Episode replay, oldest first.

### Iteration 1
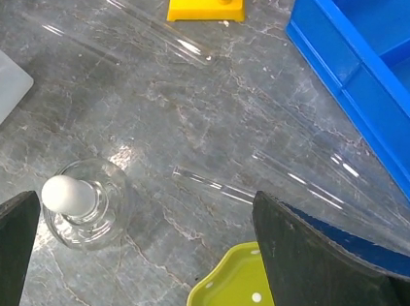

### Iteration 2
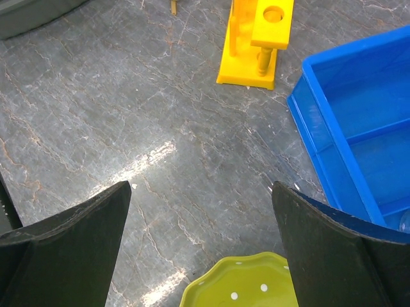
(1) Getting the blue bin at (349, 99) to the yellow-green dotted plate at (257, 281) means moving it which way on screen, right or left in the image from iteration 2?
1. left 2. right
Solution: 1
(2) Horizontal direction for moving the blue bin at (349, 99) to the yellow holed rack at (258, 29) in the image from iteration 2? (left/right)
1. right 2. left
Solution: 2
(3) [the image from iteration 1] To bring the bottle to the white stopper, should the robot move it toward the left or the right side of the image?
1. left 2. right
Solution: 2
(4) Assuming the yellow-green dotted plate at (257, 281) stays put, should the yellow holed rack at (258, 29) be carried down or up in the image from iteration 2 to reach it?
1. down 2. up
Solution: 1
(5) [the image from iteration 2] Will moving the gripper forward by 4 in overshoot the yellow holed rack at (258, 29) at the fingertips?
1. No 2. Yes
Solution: 1
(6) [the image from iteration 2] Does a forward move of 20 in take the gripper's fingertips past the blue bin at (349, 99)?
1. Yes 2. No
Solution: 1
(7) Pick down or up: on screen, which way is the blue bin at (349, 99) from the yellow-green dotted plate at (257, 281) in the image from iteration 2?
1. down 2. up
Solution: 2
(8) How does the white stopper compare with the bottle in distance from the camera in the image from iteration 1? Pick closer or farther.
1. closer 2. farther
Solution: 1
